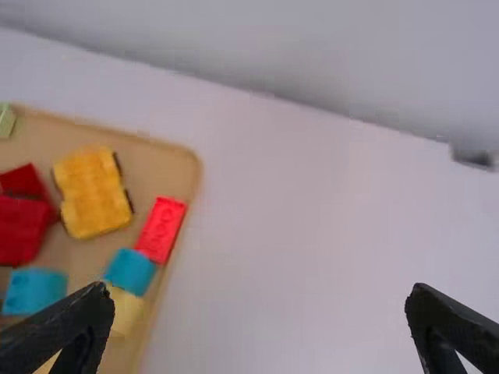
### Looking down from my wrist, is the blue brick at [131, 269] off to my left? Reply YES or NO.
YES

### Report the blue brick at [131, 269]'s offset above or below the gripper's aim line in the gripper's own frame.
4.3in down

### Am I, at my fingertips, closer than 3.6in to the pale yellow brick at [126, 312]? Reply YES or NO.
NO

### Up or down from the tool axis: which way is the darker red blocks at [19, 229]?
down

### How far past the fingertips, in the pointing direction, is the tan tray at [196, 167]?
around 10.5in

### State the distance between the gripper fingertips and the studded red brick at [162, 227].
around 9.3in

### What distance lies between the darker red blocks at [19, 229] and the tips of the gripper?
around 10.8in

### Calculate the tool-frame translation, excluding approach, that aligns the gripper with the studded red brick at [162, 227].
3.8in left and 3.9in down

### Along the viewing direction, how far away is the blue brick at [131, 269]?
around 10.6in

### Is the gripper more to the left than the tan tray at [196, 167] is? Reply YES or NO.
NO

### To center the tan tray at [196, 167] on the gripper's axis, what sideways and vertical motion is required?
2.8in left and 2.5in down

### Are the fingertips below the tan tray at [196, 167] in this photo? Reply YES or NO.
YES

